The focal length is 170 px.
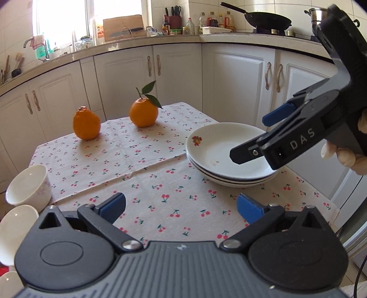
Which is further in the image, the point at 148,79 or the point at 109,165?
the point at 148,79

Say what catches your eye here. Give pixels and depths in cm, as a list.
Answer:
- tablecloth (147, 174): 31.3 cm
- stacked plates (220, 148): 34.8 cm

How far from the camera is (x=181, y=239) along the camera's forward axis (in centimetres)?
20.5

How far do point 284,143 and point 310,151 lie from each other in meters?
0.76

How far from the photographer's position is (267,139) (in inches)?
5.08

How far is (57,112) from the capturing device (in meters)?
0.85

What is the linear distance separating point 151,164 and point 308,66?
732mm

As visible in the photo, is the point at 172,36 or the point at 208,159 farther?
the point at 172,36

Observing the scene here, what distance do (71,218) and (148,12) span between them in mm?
1769

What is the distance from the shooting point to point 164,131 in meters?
0.45

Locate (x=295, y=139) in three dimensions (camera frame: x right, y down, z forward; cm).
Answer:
(8.0, -1.0, 10.0)

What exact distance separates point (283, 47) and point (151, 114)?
2.200ft

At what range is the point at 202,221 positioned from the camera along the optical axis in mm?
228

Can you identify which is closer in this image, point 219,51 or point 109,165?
point 109,165

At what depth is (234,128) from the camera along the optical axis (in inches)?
14.51

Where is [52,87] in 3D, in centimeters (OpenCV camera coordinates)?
(-78.4, -40.5, 76.1)

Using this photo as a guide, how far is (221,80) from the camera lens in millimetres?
1055

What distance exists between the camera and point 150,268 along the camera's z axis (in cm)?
4.7
